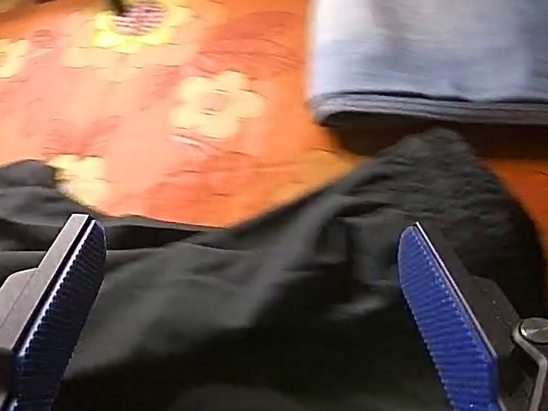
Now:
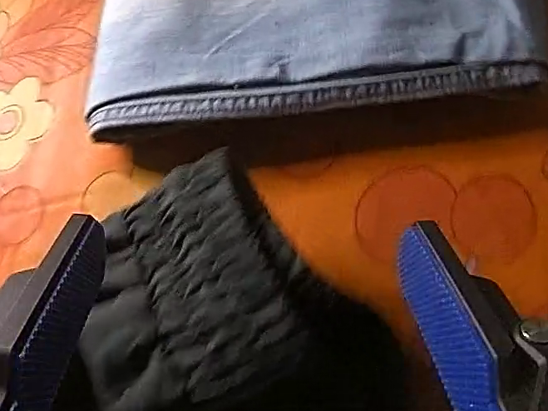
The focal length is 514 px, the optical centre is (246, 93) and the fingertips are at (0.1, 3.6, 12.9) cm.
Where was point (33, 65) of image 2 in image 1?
[235, 62]
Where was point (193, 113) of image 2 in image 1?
[406, 110]
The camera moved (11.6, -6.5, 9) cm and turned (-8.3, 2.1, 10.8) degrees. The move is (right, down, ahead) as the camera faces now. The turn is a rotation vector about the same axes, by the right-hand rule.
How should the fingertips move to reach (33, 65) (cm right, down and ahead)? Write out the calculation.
In image 1: (235, 62)
Lens distortion: too large to triangulate
Depth ≈ 34.3 cm
Right of the camera ≈ -15.1 cm
Down from the camera ≈ -2.0 cm
Offset = (right, down, depth) - fingertips = (-15.1, -2.0, 34.3) - (0.1, 3.6, 12.9) = (-15.2, -5.6, 21.4) cm
Between the fingers? no
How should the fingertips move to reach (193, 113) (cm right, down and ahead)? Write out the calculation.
In image 1: (406, 110)
Lens distortion: small
With the camera's turn undone = (406, 110) rotated by (8.3, -2.1, -10.8) degrees = (380, 7)
Shift in x = 380 - 193 = 187 px
Pixels from centre = 380 - 246 = 134 px
Depth = (focal length × move right - pixels from centre × move ahead) / shift = (514 × 11.6 - 134 × 9) / 187 = (5962.4 - 1206) / 187 = 4756.4 / 187 = 25.4 cm
Right of the camera = (x - centre x) × depth / focal length = (193 - 246) × 25.4 / 514 = -2.6 cm
Down from the camera = (y - centre y) × depth / focal length = (113 - 93) × 25.4 / 514 = 1.0 cm
Offset = (right, down, depth) - fingertips = (-2.6, 1.0, 25.4) - (0.1, 3.6, 12.9) = (-2.7, -2.6, 12.5) cm
Between the fingers? no
